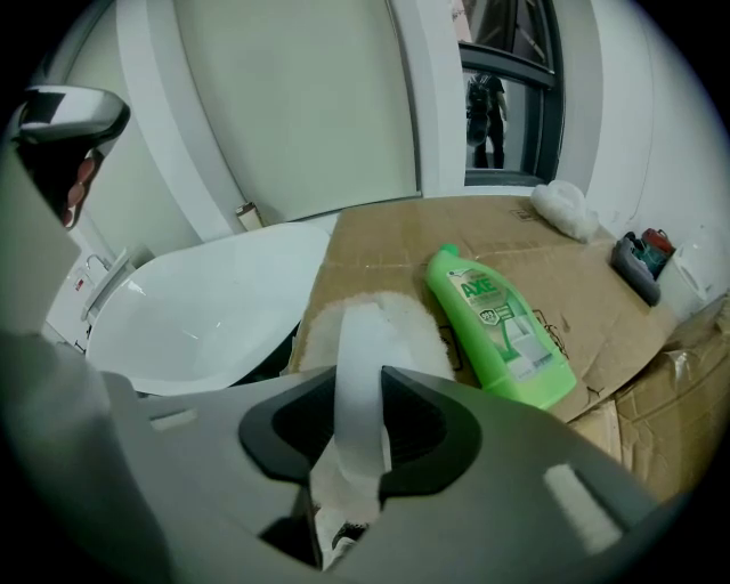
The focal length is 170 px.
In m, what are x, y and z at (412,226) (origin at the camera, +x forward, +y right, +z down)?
(0.330, 0.097, -0.120)

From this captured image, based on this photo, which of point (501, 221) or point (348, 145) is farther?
point (348, 145)

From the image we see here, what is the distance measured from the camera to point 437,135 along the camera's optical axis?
381 millimetres

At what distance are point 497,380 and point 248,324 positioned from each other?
91.3 cm

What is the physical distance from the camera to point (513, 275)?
0.202 metres

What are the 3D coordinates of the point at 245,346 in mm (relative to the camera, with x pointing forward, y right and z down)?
(667, -539, 275)

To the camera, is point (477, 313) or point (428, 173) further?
point (428, 173)

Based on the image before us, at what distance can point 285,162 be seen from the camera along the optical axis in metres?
0.575

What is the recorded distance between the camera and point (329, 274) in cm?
27.2

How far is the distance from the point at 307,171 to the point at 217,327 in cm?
89.8

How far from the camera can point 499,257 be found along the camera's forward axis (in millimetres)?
230

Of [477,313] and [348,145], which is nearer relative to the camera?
[477,313]

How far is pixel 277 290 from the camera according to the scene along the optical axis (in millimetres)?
702

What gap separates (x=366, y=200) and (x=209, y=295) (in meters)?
0.915

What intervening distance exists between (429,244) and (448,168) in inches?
14.52

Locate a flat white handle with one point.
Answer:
(356, 372)

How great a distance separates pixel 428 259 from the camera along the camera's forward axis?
0.261m

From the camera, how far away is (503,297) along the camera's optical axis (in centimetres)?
14.6
